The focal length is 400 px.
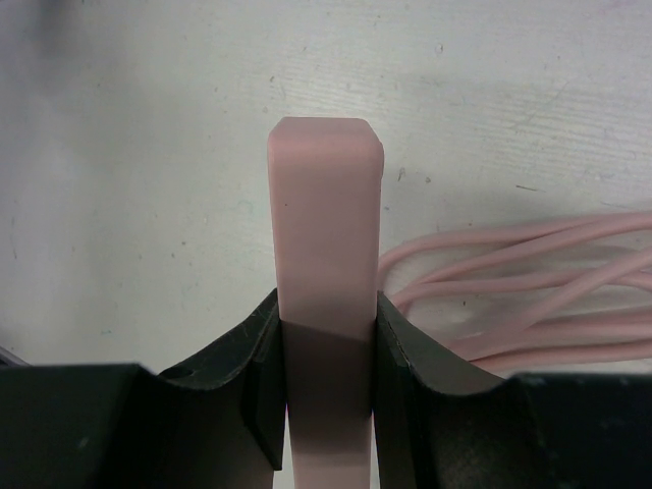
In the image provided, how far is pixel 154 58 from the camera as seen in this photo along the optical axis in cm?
28.2

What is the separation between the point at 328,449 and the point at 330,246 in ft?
0.236

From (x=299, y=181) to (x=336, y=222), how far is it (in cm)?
1.4

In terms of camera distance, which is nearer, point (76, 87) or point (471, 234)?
point (471, 234)

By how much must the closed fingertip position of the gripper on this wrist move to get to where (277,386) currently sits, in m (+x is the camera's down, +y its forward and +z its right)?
(0.016, -0.048, -0.013)

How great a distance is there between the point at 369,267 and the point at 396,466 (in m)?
0.047

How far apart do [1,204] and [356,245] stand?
45.0 cm

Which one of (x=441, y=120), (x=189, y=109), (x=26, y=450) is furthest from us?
(x=189, y=109)

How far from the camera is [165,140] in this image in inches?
11.35

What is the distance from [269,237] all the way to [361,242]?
6.59 inches

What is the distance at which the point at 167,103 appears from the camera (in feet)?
0.928

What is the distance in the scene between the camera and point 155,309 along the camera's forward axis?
1.049 ft

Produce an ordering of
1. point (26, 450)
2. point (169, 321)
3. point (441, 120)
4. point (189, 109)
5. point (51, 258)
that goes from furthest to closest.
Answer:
point (51, 258), point (169, 321), point (189, 109), point (441, 120), point (26, 450)

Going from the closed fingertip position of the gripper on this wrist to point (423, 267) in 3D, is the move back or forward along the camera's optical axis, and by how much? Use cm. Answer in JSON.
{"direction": "forward", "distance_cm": 7.2}

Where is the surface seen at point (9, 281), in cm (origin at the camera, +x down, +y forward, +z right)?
(3.2, 41.1, -33.7)

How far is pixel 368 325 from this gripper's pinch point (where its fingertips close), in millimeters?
39

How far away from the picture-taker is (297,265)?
0.342 ft

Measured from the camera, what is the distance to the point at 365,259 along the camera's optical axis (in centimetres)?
10.4

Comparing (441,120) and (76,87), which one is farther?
(76,87)

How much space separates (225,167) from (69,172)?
0.562ft

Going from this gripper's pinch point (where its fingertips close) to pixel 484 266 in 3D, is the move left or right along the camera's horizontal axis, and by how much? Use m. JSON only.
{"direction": "right", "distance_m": 0.079}

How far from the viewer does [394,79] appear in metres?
0.212

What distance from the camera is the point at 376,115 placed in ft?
0.721

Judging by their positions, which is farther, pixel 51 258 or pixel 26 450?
pixel 51 258

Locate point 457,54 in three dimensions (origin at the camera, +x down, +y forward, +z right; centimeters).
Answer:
(-9.8, 19.7, 6.1)

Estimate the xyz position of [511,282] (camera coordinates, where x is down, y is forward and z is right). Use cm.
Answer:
(1.6, 20.2, 9.0)

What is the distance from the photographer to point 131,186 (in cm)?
31.1
